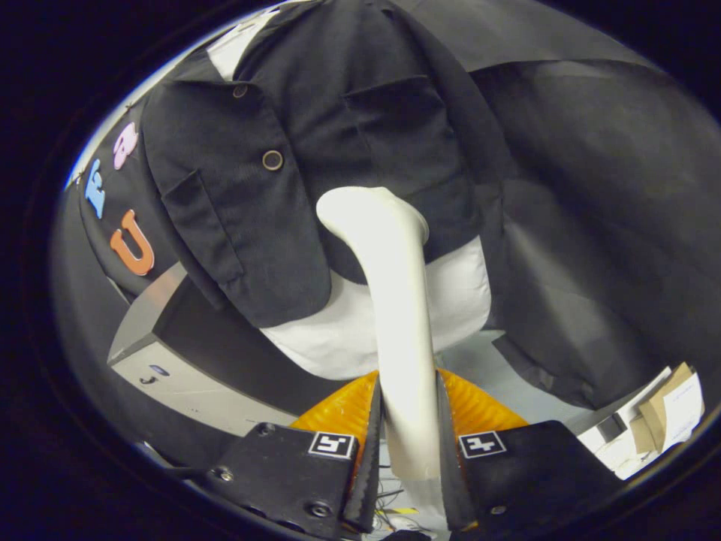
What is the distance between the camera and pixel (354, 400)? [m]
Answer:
approx. 0.102 m
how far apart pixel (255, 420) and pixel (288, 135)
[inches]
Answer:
approx. 23.0 in
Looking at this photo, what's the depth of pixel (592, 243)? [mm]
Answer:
approx. 344 mm
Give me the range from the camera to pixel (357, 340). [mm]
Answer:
approx. 328 mm
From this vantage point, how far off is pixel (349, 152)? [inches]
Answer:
approx. 8.5 in
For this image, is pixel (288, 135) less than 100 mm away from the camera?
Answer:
nope
